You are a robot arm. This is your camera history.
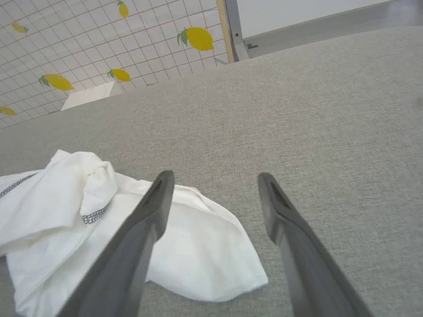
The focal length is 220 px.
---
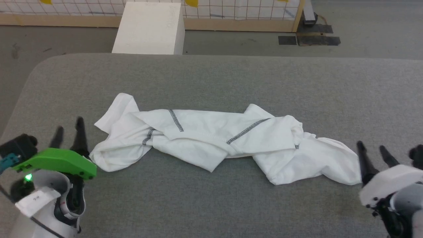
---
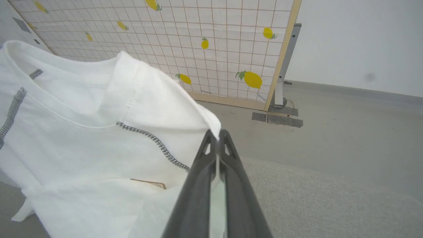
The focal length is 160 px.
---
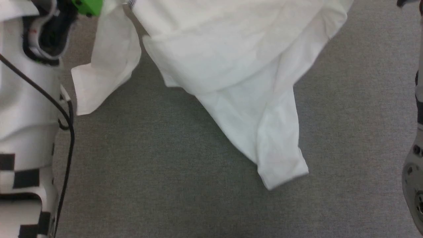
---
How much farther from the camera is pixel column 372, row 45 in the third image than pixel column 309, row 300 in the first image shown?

58.5 cm

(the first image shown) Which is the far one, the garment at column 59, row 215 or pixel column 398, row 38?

pixel column 398, row 38

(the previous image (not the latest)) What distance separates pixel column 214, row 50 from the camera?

65.2 cm

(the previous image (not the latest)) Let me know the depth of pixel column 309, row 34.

68.1 cm

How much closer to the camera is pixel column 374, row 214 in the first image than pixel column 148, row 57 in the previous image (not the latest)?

61.9 cm

